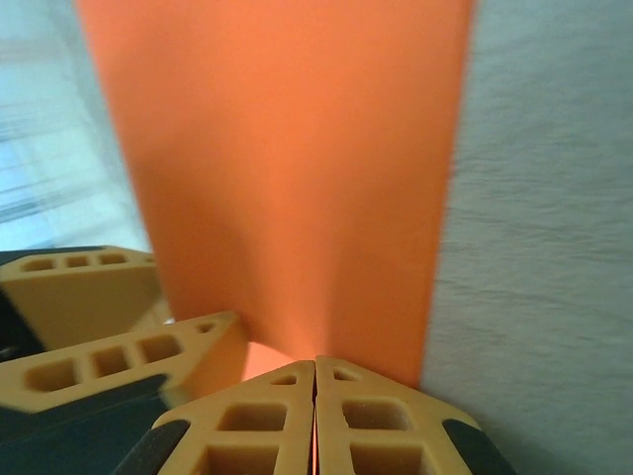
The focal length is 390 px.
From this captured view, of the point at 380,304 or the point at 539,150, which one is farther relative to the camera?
the point at 380,304

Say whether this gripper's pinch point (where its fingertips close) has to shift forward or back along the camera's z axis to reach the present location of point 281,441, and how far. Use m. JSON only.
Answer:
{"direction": "back", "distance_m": 0.036}

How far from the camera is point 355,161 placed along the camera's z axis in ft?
0.207

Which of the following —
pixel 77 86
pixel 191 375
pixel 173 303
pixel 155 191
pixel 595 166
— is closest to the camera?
pixel 595 166

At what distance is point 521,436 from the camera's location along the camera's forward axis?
0.200 feet

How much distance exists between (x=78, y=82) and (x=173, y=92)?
0.371 ft

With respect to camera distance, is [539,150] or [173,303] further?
[173,303]

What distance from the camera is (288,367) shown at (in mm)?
85

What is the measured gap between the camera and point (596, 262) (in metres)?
0.044

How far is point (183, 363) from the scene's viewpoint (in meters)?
0.094

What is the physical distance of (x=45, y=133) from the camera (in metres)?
0.283

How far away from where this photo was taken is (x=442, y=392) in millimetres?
71

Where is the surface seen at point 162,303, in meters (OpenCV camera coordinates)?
(-0.060, 0.027, 0.154)

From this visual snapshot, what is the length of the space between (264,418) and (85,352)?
5.1 centimetres

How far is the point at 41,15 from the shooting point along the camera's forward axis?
0.574 feet

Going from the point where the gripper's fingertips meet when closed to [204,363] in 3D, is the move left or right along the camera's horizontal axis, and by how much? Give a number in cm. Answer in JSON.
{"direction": "left", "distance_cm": 2.8}

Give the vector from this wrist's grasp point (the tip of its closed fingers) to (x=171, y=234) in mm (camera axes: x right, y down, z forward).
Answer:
(-44, -34, 24)

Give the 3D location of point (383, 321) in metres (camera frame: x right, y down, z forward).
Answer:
(0.013, 0.016, 0.074)

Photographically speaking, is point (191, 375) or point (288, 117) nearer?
point (288, 117)

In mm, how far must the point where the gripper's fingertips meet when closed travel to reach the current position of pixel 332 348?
9

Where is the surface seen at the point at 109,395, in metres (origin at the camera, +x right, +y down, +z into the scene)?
(-0.043, 0.034, 0.082)

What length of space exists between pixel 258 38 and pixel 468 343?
62 millimetres

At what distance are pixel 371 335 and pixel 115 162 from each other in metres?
0.149

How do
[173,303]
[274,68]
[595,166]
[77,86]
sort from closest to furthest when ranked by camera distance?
1. [595,166]
2. [274,68]
3. [173,303]
4. [77,86]

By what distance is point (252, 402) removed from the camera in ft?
0.234

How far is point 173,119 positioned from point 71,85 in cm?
12.5

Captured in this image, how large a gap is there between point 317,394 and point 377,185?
0.132 ft
